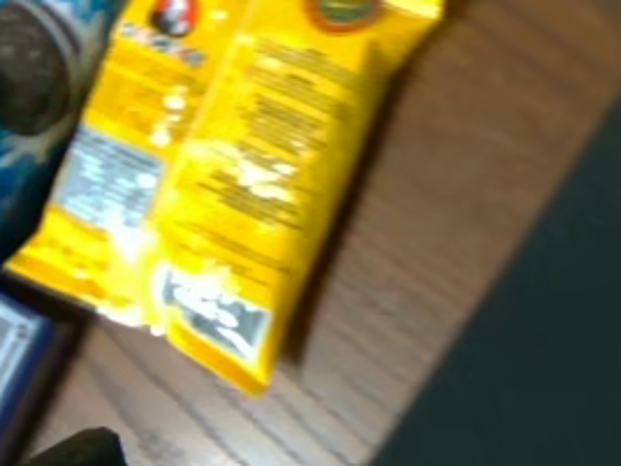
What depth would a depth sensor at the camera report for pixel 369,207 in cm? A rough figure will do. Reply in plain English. That's 27 cm.
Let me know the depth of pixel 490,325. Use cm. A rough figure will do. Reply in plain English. 19 cm, roughly.
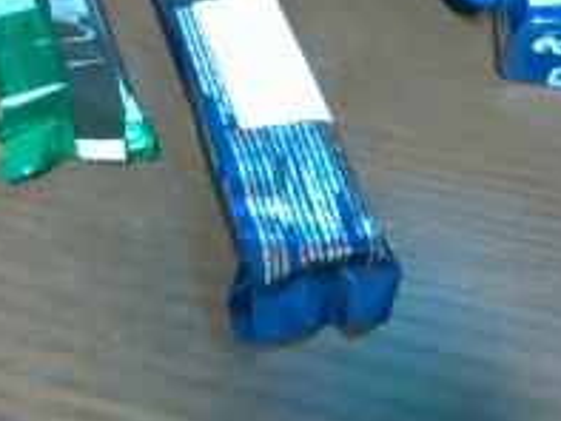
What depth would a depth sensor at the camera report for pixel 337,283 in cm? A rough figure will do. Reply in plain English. That's 20 cm.
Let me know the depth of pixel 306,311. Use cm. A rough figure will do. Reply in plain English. 20 cm, roughly.
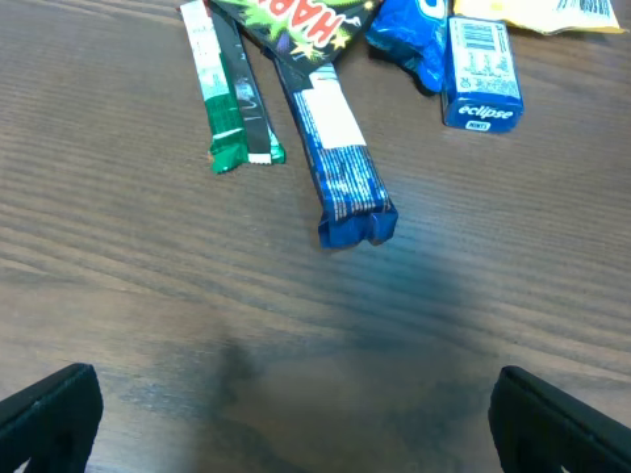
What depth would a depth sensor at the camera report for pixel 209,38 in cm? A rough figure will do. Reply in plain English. That's 24 cm.
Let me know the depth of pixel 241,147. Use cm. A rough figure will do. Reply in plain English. 22 cm, roughly.
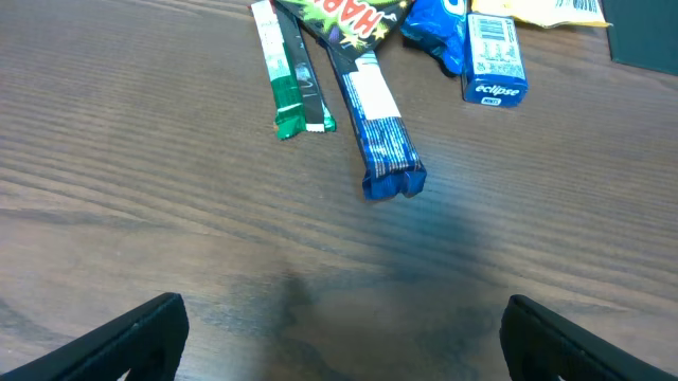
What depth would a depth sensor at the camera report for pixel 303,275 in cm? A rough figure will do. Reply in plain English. That's 18 cm.
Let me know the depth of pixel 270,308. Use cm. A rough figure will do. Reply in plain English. 17 cm, roughly.
